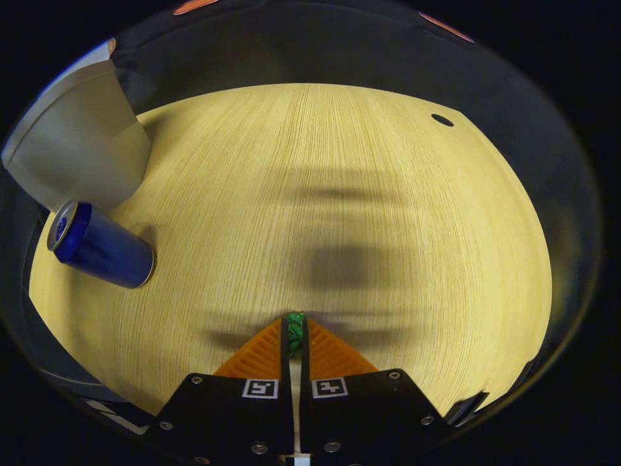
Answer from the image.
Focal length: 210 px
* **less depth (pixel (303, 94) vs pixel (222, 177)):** pixel (222, 177)
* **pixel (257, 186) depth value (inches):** 7.9
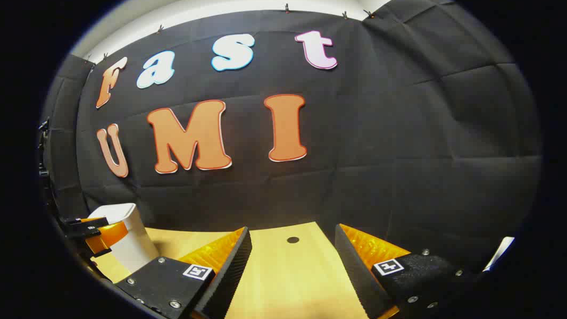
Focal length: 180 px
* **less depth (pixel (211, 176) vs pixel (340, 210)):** pixel (211, 176)
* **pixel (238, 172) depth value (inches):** 27.7
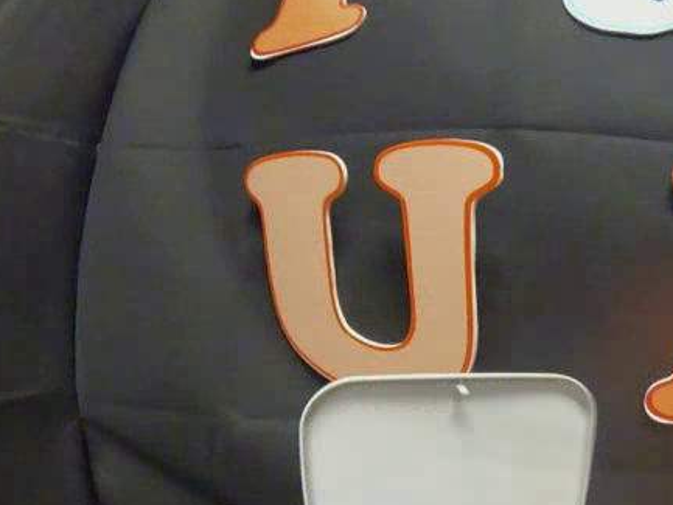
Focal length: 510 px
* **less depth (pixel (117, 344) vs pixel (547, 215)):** pixel (547, 215)
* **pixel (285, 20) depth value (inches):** 27.3
